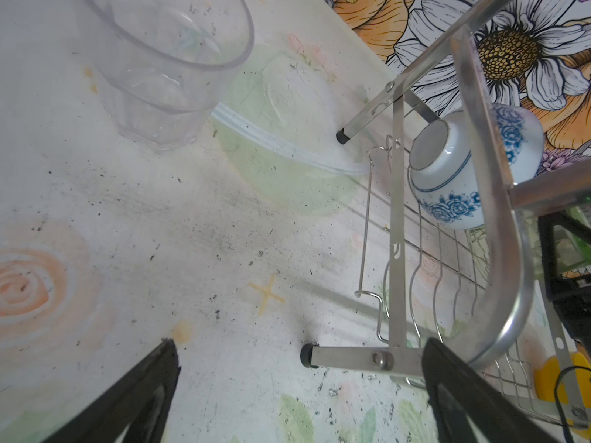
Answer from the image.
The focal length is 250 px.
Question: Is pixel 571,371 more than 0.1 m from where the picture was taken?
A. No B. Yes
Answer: B

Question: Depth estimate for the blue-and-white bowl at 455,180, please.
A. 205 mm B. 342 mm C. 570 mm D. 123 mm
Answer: A

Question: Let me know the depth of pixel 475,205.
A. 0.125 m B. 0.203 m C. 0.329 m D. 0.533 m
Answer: B

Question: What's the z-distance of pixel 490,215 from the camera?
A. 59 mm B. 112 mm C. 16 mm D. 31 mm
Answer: B

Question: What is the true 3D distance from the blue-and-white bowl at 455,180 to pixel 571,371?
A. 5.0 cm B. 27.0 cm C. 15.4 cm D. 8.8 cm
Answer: B

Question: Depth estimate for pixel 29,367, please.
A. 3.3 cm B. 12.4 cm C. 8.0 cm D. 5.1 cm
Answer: B

